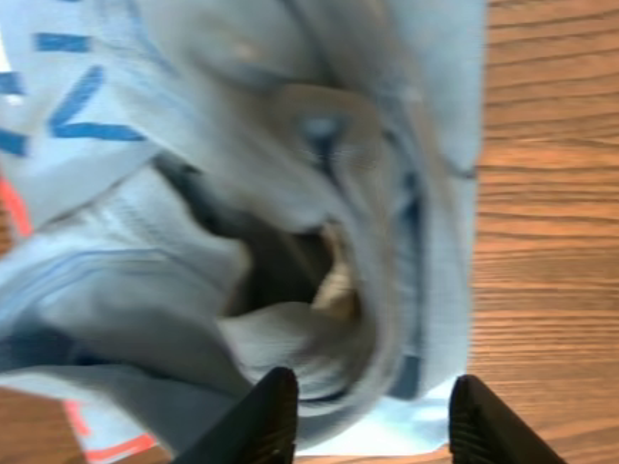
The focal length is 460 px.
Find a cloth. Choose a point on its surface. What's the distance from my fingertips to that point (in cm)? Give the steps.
Where the fingertips would meet: pixel (372, 392), depth ≈ 9.5 cm
Cloth: pixel (231, 111), depth ≈ 15.9 cm
Ahead = object depth - fingertip depth = 15.9 - 9.5 = 6.4 cm
Right of the fingertips ≈ -4.9 cm
Down from the fingertips ≈ -7.4 cm
Straight-line distance = sqrt(ahead^2 + right^2 + down^2) = sqrt(6.4^2 + (-4.9)^2 + (-7.4)^2) = 10.9 cm
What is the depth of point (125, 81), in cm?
15.3
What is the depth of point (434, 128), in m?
0.176
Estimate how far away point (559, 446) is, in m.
0.270
